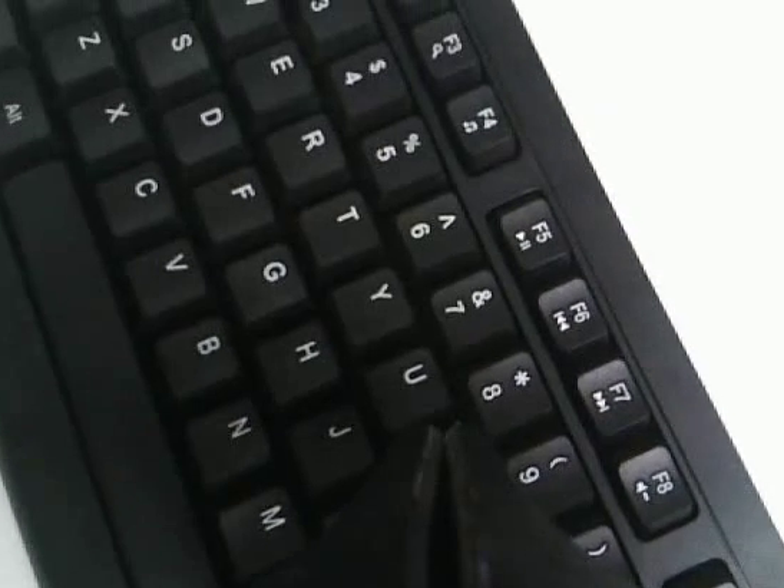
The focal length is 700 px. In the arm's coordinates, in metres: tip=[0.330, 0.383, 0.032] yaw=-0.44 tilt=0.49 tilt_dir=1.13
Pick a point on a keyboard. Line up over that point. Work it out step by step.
Keyboard: pixel (293, 233)
Where the gripper would land: (438, 498)
Offset right in the picture ≈ -0.032 m
Offset up in the picture ≈ 0.054 m
Picture right, in the arm's axes = (cos(yaw), sin(yaw)) = (cos(-0.44), sin(-0.44)) = (0.905, -0.426)
Picture up, in the arm's axes = (-sin(yaw), cos(yaw)) = (0.426, 0.905)
Move = offset right × picture right + offset up × picture up = -0.032 × (0.905, -0.426) + 0.054 × (0.426, 0.905) = (-0.006, 0.063) m
New position = tip + move = (0.330, 0.383) + (-0.006, 0.063) = (0.324, 0.446) m
Length of the move = √((-0.006)² + 0.063²) = 0.063 m
Lined up before moving (within 0.02 m)? 0.063 ≥ 0.02, so no
